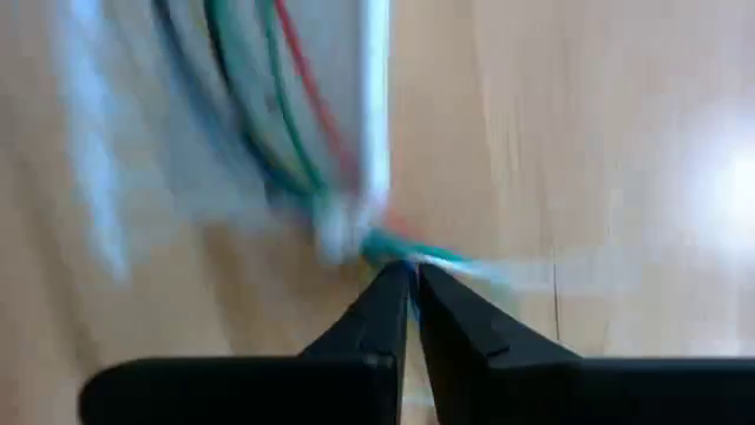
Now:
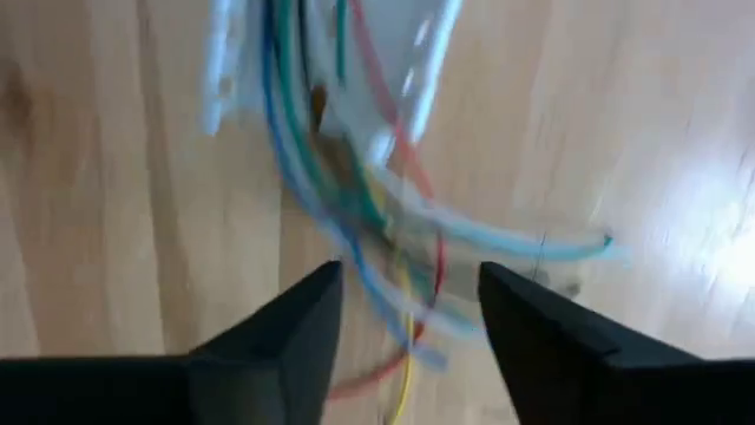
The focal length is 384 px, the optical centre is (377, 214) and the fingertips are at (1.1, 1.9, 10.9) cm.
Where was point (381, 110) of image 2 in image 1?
[344, 180]
